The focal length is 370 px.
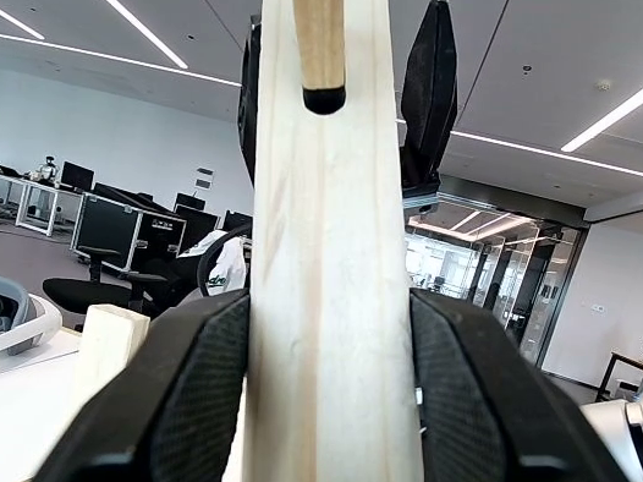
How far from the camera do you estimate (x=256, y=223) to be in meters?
0.095

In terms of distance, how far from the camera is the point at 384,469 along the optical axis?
7.3 cm

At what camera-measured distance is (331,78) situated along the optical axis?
4.04 inches

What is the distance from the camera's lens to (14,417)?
1.454 feet

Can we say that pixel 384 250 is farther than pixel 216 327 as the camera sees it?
Yes

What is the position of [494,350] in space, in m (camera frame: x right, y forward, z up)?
(0.029, 0.061, -0.019)

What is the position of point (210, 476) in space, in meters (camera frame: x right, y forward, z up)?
(-0.020, 0.064, -0.043)

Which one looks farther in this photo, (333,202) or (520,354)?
(333,202)

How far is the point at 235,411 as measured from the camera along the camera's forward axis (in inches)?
2.99

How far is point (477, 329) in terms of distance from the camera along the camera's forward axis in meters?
0.066

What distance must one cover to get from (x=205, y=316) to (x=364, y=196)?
1.95 inches

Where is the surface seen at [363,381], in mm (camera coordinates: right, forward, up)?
(9, 80, -31)

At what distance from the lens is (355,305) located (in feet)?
0.285

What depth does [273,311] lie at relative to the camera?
8.6 centimetres

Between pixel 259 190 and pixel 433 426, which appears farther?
pixel 259 190

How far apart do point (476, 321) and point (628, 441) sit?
27.5 centimetres

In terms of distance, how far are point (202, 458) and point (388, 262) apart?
57mm

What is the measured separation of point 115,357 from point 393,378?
0.222 metres

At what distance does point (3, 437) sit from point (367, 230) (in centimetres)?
53.7

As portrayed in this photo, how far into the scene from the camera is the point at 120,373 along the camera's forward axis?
0.059 metres
